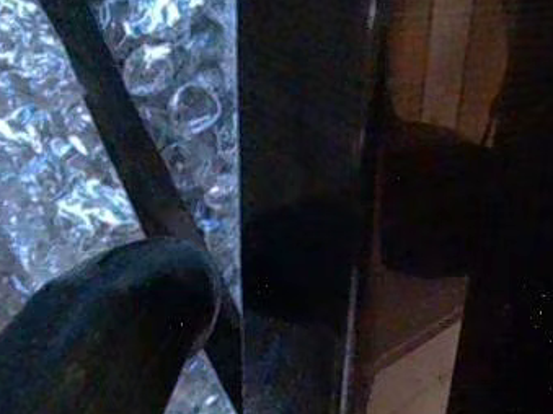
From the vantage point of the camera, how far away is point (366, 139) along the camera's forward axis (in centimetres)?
7.3

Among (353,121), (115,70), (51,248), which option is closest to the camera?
(353,121)

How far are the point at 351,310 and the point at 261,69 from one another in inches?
1.26

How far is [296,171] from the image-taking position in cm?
8.2

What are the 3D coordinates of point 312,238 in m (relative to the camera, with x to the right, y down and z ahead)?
(0.005, 0.004, 0.083)

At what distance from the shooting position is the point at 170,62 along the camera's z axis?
0.12m

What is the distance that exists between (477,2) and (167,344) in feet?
0.18

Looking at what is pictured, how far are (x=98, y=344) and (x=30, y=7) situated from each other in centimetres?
8.2

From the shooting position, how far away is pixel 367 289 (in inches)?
3.23

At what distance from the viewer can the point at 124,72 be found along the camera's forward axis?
120 mm

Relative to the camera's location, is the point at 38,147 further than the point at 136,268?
Yes

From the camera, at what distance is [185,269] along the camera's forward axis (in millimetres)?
95

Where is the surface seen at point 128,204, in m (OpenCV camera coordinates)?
(-0.028, 0.000, 0.134)

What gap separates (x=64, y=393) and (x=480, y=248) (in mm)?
54

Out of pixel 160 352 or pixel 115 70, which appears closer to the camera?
pixel 160 352

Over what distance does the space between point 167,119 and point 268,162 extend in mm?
42

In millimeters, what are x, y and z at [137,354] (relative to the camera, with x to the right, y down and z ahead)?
(-15, 17, 77)

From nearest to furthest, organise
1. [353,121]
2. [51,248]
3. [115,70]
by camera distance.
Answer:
[353,121]
[115,70]
[51,248]

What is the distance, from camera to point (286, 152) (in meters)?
0.08

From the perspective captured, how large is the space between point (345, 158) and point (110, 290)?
0.100 feet

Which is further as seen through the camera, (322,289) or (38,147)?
(38,147)

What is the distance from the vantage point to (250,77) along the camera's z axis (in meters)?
0.08

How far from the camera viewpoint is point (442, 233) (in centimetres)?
8.3
